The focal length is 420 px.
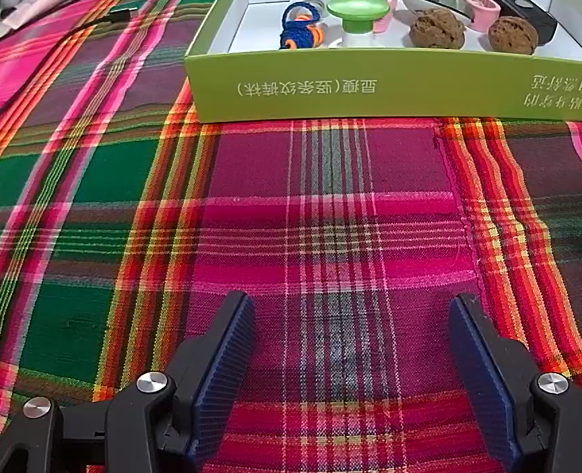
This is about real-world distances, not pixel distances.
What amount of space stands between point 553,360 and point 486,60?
0.119m

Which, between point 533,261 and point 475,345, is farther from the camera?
point 533,261

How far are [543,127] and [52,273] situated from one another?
22.4cm

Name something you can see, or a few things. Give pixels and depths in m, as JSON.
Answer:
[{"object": "plaid tabletop", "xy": [351, 211], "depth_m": 0.150}, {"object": "green knob", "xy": [358, 7], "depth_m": 0.185}]

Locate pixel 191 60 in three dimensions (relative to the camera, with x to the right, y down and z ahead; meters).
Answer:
(-0.043, -0.071, 0.157)

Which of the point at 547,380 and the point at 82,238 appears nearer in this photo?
the point at 547,380

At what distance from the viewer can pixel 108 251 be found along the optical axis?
0.495 ft

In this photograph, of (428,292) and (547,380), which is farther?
(428,292)

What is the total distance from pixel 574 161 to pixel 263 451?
0.170 m

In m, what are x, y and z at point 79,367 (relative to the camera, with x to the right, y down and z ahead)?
(-0.073, 0.045, 0.124)

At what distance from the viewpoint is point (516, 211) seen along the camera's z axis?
141 millimetres

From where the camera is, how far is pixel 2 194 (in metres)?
0.179

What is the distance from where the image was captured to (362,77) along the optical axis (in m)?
0.159

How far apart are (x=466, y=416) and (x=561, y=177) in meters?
0.111

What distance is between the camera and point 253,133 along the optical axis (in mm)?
180

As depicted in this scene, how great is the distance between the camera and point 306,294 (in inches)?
5.21

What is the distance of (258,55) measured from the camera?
154 mm

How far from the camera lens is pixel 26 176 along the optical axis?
0.184 m
